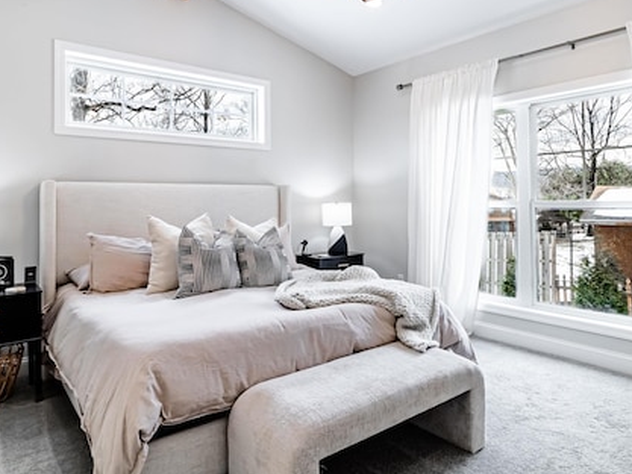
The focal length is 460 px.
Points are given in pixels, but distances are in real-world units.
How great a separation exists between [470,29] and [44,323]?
3.92 m

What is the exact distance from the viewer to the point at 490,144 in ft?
12.1

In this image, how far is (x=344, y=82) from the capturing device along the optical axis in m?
4.96

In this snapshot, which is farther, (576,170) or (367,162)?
(367,162)

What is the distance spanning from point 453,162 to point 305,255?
1.68m

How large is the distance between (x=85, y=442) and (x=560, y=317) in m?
3.23

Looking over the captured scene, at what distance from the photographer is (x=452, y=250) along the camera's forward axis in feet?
13.1

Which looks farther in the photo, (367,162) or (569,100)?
(367,162)

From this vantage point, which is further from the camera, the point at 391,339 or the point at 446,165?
the point at 446,165

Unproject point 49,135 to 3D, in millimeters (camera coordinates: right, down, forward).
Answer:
(-1913, -735, 3245)

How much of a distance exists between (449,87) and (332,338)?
2750 mm

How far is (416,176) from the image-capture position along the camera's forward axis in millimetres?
4308

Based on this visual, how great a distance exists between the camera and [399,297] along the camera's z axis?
8.01 feet

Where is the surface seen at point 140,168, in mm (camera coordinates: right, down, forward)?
(-1419, -558, 3663)

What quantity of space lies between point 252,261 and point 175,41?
2.12m

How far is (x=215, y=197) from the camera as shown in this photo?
390 cm

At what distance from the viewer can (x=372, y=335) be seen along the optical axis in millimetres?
2345

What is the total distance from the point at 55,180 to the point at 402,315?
8.48ft

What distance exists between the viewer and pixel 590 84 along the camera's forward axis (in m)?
3.16

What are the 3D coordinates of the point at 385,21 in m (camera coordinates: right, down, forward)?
(0.62, -1.91, 3.90)

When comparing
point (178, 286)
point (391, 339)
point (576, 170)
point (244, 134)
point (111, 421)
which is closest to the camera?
point (111, 421)

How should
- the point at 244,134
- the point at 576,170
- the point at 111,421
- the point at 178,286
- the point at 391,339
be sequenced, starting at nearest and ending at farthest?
the point at 111,421 < the point at 391,339 < the point at 178,286 < the point at 576,170 < the point at 244,134

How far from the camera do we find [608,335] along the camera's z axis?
324cm
